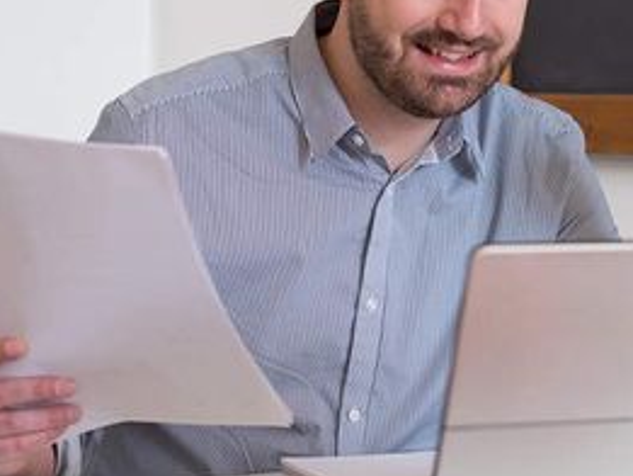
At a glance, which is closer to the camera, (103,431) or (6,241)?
(6,241)

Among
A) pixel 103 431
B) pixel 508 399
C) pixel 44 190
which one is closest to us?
pixel 508 399

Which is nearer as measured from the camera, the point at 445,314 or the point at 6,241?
the point at 6,241

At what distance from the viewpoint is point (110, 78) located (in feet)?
10.7

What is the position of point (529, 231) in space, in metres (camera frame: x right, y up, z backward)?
(0.21, 0.01, -2.02)

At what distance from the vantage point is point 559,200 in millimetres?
2043

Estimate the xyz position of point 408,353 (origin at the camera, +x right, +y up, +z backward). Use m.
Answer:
(0.08, -0.11, -1.89)

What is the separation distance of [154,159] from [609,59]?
1.54 metres

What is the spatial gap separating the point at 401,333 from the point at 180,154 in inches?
10.6

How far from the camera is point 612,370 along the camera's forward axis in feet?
3.57

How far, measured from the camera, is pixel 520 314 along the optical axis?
1045 mm

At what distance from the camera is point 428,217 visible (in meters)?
1.94

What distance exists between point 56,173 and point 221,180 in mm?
669

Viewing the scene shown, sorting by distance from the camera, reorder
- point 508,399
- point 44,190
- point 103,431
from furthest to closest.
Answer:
point 103,431
point 44,190
point 508,399

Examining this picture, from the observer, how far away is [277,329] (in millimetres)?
1884

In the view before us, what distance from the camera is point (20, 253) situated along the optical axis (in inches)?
53.3

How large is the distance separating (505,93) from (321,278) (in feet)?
1.08

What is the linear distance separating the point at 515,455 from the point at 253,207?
34.4 inches

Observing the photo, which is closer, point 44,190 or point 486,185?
point 44,190

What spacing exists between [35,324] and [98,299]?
0.22 feet

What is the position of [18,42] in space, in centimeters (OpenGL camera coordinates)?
(-45, 30, -315)

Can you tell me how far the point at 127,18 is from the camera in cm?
328

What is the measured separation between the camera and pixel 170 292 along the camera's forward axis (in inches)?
51.6
